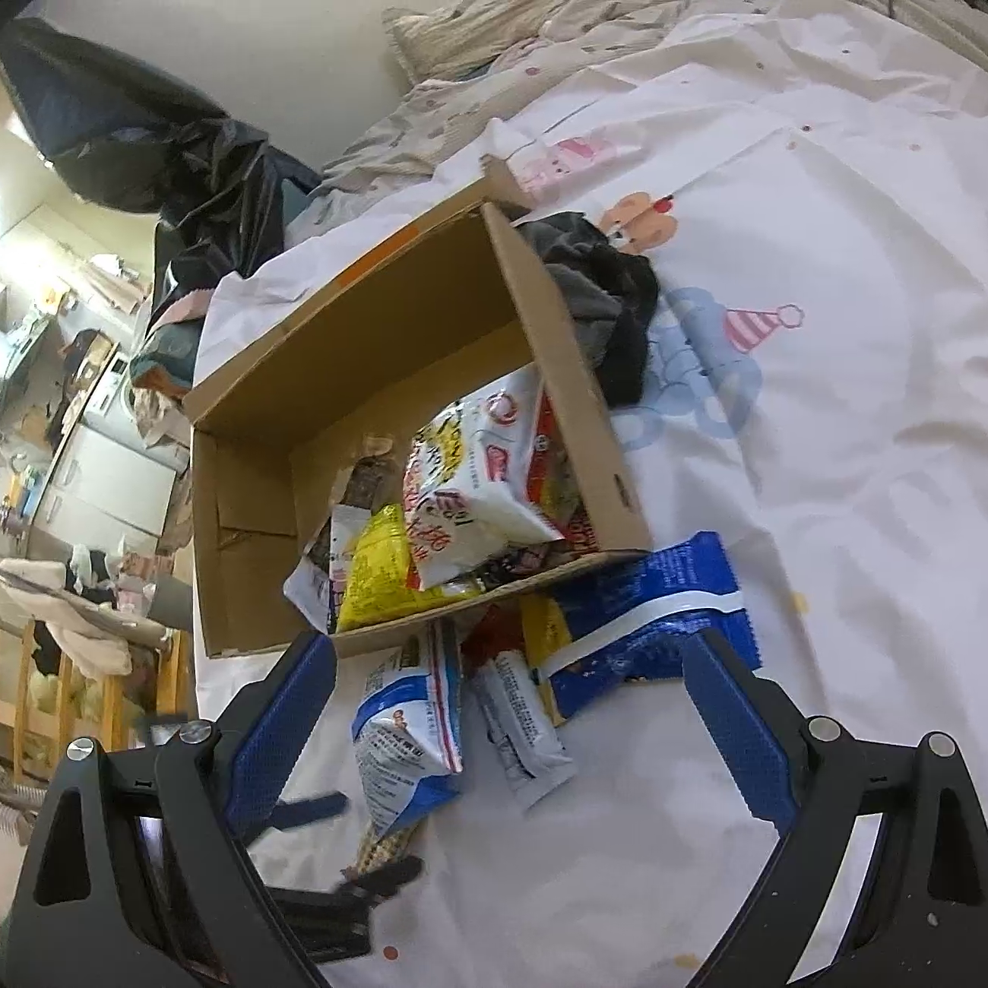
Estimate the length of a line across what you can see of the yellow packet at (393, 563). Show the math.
Actual span ≈ 6.3 cm
Edge pixels: (378, 511), (409, 615)
Span in pixels = √((409 - 378)² + (615 - 511)²) = 109 px
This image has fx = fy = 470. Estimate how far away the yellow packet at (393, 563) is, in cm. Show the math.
Depth = focal length · actual span / span in pixels = 470 · 6.3 / 109 = 27.2 cm
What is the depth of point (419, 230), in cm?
36.6
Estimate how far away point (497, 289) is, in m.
0.27
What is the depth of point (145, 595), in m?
1.44
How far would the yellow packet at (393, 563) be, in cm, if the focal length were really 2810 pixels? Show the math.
Depth = focal length · actual span / span in pixels = 2810 · 6.3 / 109 = 162.4 cm
